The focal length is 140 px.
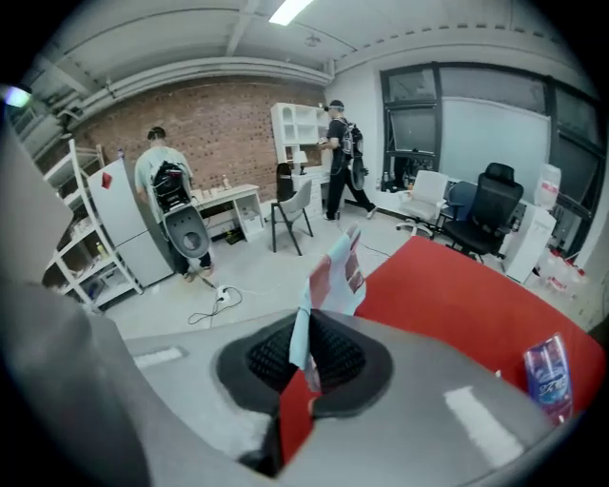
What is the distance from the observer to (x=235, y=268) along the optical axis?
153.1 cm

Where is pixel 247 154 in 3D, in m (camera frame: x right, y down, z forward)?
(-0.954, -1.326, 2.001)

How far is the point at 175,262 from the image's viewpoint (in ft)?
3.928

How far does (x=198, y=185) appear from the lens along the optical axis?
1753 millimetres

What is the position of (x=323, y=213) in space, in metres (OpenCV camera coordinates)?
(0.277, -0.449, 2.602)

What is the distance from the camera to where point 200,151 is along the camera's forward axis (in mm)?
1584

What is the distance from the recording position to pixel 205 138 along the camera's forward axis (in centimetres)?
154.1

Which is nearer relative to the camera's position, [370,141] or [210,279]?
[210,279]

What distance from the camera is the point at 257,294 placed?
1208 mm

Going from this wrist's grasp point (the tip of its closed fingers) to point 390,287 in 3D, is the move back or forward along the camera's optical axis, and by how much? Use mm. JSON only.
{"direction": "forward", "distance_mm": 141}

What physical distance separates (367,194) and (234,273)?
101.41 inches

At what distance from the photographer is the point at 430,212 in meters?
1.439

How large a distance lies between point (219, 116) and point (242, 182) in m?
1.077

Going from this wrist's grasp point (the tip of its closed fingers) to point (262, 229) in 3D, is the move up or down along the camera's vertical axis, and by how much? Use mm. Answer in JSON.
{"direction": "up", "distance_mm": 183}

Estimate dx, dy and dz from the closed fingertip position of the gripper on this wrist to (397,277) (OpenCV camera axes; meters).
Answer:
(0.193, 0.029, 0.160)

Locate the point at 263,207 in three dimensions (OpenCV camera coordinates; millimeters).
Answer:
(-809, -544, 2498)

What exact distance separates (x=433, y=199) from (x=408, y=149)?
42.78 inches

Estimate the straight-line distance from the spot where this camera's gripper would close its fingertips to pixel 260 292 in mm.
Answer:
1278

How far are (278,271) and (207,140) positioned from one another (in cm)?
208.6

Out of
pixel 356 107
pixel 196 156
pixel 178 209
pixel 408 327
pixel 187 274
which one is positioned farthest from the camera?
pixel 356 107

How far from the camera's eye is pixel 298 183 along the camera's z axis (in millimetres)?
2080

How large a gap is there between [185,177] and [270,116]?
6.068 ft

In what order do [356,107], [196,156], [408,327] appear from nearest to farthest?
[408,327] → [196,156] → [356,107]

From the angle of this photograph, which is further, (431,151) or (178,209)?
(431,151)

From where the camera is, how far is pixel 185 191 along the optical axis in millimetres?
975

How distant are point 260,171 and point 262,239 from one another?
1.160 m

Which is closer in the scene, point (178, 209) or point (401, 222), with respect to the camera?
point (178, 209)
